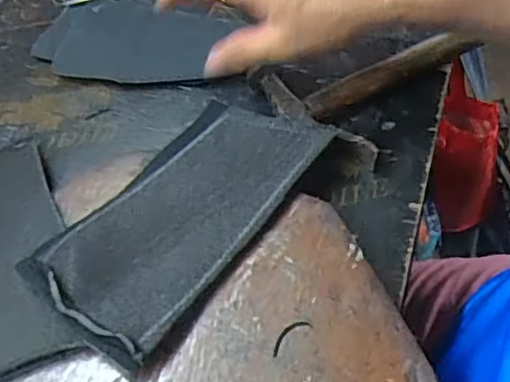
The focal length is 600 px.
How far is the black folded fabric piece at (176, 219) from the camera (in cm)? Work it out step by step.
Edge pixels: (311, 119), (92, 345)
Physical size ≈ 19.2 cm
Apparent size = √((311 - 92)² + (345 - 119)²) = 315 px
Depth = focal length × physical size / apparent size = 600 × 19.2 / 315 = 36.6 cm
